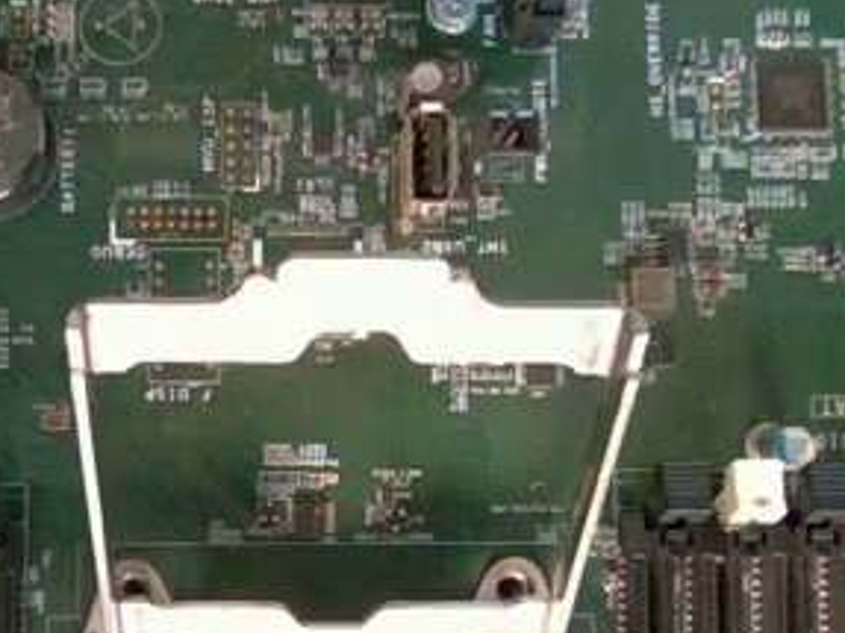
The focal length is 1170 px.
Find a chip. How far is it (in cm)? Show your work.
Location: (787, 78)
Edges: (792, 54), (792, 131)
Size in the image = 131 − 54 = 77 px
Actual size ≈ 1.2 cm
Depth = focal length × actual size ÷ size in the image = 1170 × 1.2 ÷ 77 = 18.2 cm
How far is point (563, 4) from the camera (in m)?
0.164
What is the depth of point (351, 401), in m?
0.173
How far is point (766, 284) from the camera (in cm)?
17.5
